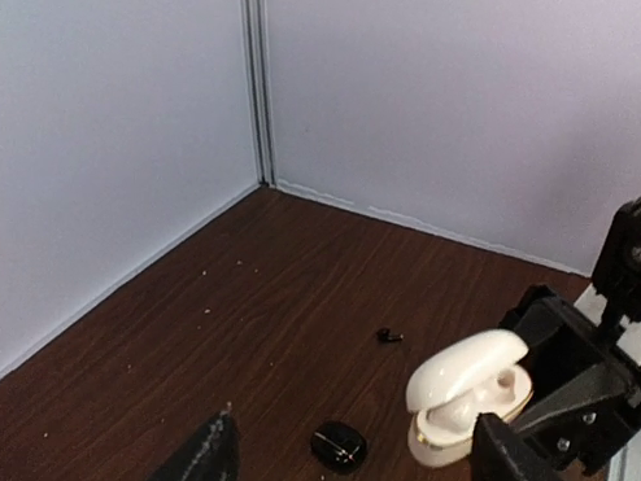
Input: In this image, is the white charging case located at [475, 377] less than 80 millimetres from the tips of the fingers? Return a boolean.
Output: true
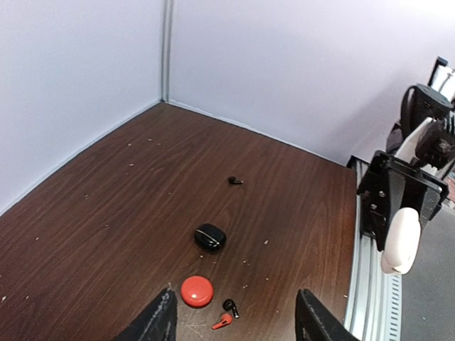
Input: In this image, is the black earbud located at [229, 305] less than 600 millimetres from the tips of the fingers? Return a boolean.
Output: true
